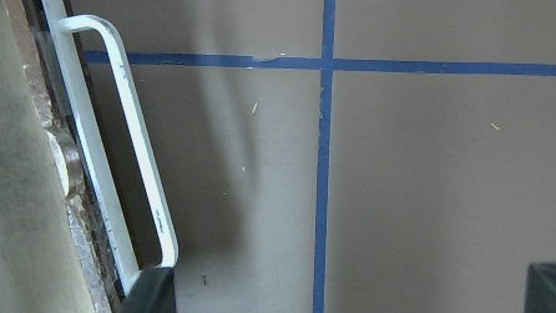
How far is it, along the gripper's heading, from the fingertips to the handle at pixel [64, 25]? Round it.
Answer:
0.19 m.
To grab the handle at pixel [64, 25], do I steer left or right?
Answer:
Left.
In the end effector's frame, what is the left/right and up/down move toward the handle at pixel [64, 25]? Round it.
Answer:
Left 0.16 m, up 0.07 m.
